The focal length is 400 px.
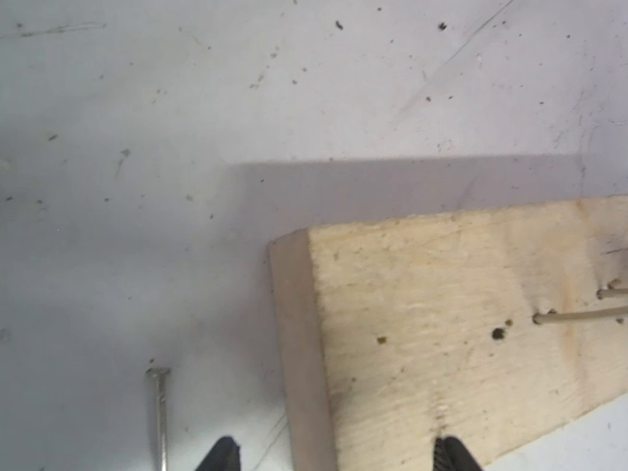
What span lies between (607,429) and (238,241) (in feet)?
0.730

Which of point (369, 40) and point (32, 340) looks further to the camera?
point (369, 40)

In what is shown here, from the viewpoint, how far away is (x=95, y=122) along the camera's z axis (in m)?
0.137

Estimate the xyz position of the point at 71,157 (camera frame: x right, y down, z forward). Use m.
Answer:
(-0.075, -0.023, 0.133)

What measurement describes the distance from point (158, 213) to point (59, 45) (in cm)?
5.8

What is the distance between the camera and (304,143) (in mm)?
164

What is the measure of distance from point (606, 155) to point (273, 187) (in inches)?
8.78

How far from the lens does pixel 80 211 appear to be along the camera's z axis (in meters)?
0.132

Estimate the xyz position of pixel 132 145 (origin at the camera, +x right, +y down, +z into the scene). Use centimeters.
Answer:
(-6.0, -2.8, 14.0)

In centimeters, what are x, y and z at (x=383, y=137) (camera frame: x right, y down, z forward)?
(3.2, -4.1, 17.9)

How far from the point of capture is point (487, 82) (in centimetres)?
21.0

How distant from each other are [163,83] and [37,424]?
0.349 ft

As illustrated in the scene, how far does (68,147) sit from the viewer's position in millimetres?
133

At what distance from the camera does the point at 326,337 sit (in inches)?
4.53

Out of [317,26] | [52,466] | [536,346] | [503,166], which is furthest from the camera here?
[503,166]

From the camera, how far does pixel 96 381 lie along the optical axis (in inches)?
5.05

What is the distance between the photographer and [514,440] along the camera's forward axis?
0.136 meters

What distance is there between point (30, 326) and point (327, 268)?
8.7 centimetres

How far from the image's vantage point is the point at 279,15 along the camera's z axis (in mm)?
167

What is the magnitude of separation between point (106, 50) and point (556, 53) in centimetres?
24.4

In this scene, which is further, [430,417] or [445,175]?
[445,175]

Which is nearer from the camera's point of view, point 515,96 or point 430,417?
point 430,417

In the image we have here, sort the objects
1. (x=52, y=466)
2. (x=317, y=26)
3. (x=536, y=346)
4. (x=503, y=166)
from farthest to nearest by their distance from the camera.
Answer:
1. (x=503, y=166)
2. (x=317, y=26)
3. (x=536, y=346)
4. (x=52, y=466)
